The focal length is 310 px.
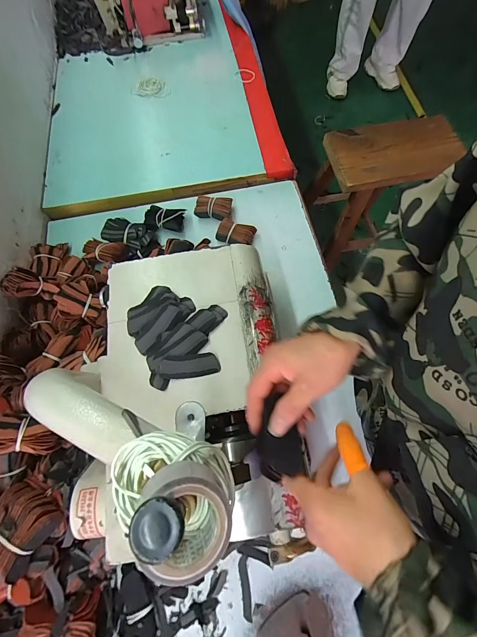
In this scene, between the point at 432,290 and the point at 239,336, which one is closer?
the point at 432,290

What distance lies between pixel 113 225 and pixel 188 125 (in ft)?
1.00

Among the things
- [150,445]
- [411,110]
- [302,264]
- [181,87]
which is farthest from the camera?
[411,110]

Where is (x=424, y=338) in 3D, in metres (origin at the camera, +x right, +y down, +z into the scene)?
(0.151, 0.014, 0.254)

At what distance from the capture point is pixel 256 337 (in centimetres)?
39.9

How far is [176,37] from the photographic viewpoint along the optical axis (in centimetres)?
75.8

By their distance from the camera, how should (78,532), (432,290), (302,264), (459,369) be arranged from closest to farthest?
(459,369)
(432,290)
(78,532)
(302,264)

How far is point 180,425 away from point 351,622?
0.33 meters

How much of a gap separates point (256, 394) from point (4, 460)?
347 mm

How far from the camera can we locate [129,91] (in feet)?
2.40

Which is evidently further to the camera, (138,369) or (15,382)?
(15,382)

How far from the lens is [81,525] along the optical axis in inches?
13.85

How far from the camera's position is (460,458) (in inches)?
10.08

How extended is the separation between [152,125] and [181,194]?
0.20m

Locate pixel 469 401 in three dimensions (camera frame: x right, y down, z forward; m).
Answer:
(0.161, 0.056, 0.224)

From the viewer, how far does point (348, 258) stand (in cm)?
136.1

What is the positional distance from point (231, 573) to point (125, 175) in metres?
0.73

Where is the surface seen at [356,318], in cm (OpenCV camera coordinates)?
(11.0, -0.3, 29.1)

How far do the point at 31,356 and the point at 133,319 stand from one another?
19.8cm

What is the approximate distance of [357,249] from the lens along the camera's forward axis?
131.6 centimetres

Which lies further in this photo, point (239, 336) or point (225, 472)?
point (239, 336)

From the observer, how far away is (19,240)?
54.9 cm

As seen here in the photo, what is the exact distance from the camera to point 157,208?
1.944 feet
